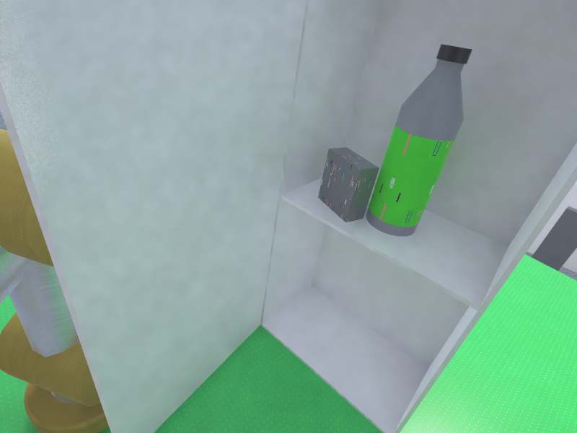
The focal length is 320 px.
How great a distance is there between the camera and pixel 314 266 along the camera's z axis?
2.192 feet

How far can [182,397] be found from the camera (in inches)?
17.96

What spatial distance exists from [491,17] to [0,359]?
68.4cm

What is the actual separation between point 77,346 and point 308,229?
0.365 m

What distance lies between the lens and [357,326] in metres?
0.626

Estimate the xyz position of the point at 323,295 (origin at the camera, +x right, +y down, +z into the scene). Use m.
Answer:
(0.075, 0.170, 0.683)

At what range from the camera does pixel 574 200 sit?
2179 millimetres

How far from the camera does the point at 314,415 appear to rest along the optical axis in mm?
480

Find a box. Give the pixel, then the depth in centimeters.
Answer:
(347, 183), 39.4 centimeters

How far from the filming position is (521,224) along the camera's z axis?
1.307 ft

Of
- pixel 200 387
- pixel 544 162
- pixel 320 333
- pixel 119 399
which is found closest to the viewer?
pixel 119 399

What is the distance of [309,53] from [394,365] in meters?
0.521

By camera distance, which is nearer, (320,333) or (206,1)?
(206,1)

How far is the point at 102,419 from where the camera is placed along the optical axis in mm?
412

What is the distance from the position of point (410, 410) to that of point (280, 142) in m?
0.390

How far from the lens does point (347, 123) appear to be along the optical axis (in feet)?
1.635

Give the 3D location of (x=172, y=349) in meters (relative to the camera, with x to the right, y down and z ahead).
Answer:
(-0.141, 0.161, 0.384)

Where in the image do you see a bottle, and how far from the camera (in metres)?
(420,146), 0.340 metres

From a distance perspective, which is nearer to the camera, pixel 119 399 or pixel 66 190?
pixel 66 190
